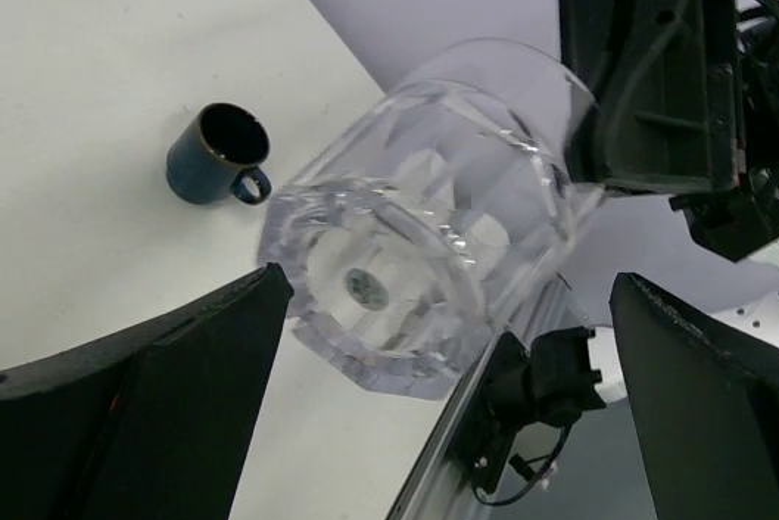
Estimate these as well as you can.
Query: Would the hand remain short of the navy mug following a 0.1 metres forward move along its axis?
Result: Yes.
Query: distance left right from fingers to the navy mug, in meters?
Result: left 0.200
